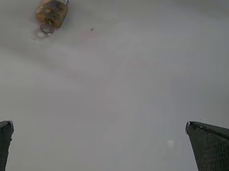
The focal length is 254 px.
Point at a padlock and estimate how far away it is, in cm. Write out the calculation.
Location: (51, 12)
Endpoints: (38, 6), (64, 19)
Size in the image = √((64 - 38)² + (19 - 6)²) = 29 px
Physical size ≈ 2.4 cm
Distance from the camera = focal length · physical size / size in the image = 254 · 2.4 / 29 = 21.0 cm
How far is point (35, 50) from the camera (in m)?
0.20
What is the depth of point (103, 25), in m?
0.23
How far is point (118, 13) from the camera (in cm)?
24.9
